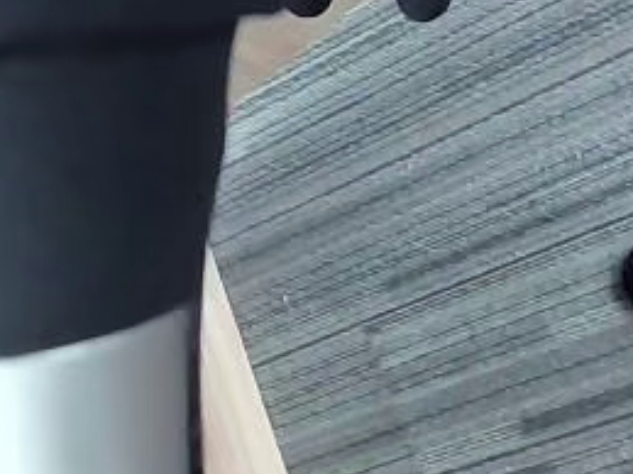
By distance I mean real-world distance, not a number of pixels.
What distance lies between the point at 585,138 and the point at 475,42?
11.8 cm

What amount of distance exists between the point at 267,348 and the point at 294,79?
24.2 cm

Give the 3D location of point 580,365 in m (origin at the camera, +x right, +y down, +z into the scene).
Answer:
(0.200, 0.096, 0.567)

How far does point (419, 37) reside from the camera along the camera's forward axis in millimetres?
613

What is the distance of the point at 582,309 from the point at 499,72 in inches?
7.76

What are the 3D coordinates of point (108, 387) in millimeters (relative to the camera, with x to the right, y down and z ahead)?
(-16, 11, 57)

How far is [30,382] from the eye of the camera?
0.054m

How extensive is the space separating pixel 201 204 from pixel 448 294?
21.90 inches

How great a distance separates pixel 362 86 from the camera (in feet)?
2.071

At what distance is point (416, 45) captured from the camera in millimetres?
614

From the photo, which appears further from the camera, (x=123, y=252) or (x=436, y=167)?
(x=436, y=167)

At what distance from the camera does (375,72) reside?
24.70 inches

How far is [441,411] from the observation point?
605 millimetres

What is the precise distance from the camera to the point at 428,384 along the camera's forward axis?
610mm

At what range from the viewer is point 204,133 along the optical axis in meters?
0.060

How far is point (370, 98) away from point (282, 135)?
0.088m

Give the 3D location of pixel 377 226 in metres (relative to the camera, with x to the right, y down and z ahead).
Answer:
(0.052, -0.010, 0.626)

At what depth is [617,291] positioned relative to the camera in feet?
1.830

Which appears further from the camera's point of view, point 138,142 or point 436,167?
point 436,167

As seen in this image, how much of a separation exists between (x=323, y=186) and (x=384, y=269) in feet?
0.297
